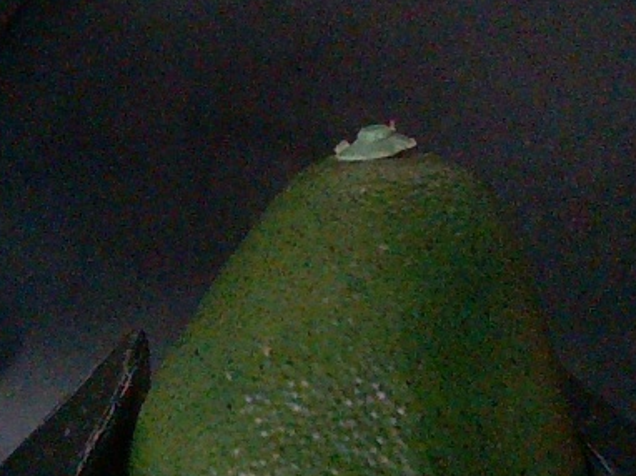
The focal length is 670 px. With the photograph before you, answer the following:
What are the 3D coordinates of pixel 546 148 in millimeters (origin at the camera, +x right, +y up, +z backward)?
(122, 48, -362)

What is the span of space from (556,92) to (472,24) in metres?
0.06

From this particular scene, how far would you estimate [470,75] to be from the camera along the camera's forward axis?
0.38m

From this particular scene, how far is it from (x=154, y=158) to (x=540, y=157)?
0.671 ft

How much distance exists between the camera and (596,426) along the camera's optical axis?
79mm

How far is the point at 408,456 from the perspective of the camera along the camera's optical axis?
2.49 inches

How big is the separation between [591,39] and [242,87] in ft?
0.67

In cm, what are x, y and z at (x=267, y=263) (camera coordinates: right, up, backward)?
(-0.6, -0.3, -7.8)

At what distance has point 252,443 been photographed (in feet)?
0.21

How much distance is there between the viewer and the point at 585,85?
0.38m

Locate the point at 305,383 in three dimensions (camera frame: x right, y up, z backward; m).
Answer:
(-0.001, -0.014, -0.067)

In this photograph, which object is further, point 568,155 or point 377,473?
point 568,155

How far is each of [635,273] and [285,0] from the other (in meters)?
0.24

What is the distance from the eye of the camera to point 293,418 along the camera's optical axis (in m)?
0.07

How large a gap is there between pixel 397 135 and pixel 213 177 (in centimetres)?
25.3

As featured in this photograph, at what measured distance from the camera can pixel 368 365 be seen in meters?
0.07

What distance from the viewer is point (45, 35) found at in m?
0.36

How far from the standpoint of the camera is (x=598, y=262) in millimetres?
340

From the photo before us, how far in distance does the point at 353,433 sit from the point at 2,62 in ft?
1.18

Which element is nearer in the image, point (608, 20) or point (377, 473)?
point (377, 473)
